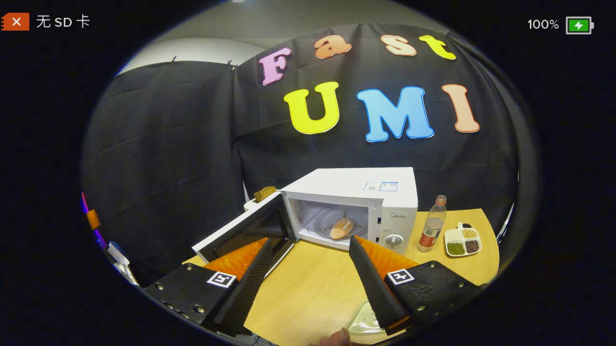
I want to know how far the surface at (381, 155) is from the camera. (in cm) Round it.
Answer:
Around 63 centimetres.
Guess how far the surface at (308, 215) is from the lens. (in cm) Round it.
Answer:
Around 60 centimetres.
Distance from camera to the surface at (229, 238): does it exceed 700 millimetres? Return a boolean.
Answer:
False
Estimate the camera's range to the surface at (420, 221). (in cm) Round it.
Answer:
Around 47 centimetres.
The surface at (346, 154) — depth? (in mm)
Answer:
Around 710 millimetres.
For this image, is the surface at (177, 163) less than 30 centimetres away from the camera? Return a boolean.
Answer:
False
